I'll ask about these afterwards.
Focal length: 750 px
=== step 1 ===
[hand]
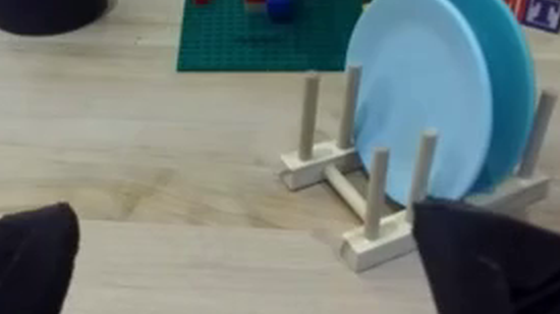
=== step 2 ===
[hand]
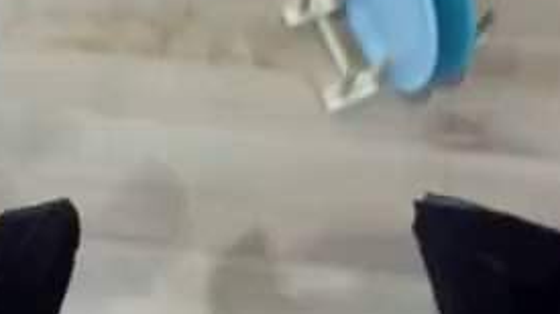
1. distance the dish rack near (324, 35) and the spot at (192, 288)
about 202 mm
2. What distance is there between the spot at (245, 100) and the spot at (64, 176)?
about 139 mm
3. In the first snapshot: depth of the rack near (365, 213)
about 400 mm
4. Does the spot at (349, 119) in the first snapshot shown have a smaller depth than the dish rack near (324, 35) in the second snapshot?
yes
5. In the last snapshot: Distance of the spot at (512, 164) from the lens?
about 536 mm
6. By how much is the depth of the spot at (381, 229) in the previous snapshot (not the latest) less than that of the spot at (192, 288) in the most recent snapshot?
129 mm
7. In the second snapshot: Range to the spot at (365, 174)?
about 529 mm
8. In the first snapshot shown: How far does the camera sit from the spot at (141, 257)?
about 380 mm
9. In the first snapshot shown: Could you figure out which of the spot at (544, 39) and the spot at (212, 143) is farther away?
the spot at (544, 39)
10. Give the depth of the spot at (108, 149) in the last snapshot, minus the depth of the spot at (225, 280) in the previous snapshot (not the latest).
152 mm
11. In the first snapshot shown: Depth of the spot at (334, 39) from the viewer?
about 546 mm
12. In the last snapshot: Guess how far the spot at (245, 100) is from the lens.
about 534 mm
